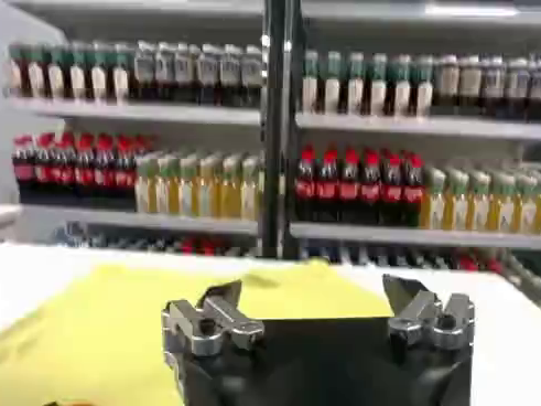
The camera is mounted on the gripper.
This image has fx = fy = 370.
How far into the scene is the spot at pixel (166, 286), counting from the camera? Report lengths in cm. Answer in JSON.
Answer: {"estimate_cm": 46.9}
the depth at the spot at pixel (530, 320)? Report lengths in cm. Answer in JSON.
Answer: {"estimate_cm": 40.9}
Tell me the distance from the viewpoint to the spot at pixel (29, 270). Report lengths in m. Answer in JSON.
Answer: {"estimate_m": 0.494}
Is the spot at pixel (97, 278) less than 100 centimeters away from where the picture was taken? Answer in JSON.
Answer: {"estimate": true}
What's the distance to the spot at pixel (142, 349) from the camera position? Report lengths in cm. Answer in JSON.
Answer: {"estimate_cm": 36.0}
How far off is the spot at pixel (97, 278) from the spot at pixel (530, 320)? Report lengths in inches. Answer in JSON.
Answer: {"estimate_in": 21.3}
